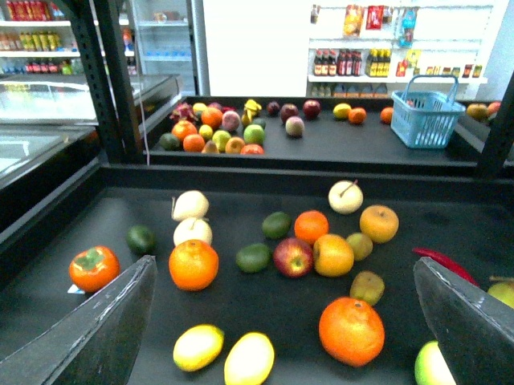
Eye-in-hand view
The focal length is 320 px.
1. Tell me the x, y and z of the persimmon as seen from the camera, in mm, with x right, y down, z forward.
(-306, 135, 595)
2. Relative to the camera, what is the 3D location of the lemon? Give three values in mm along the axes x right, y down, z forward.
(-11, 235, 460)
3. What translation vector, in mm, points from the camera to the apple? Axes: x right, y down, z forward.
(72, 121, 637)
